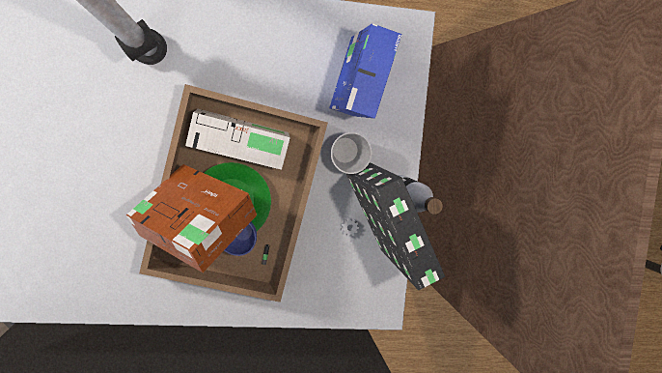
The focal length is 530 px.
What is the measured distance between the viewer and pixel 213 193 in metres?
1.018

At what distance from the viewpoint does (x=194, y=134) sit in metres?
1.062

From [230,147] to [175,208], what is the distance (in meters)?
0.168

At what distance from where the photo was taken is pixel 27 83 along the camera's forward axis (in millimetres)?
1069

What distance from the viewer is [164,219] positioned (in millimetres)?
990

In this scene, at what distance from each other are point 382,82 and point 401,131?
244mm

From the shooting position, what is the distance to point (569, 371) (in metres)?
0.977

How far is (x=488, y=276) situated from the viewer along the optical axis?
1304 mm

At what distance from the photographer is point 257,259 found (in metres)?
1.197

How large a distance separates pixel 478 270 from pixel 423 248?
0.461m

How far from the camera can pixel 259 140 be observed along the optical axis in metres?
1.082

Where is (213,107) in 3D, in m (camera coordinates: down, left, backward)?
(-0.170, 0.254, -1.132)

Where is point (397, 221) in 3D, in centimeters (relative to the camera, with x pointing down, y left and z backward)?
(6.3, -11.8, -94.9)

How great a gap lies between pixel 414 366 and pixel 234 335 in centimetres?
89.7

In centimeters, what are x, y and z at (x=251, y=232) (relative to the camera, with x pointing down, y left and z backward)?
(10.0, 17.4, -115.2)

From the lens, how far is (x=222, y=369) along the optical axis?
1323 millimetres
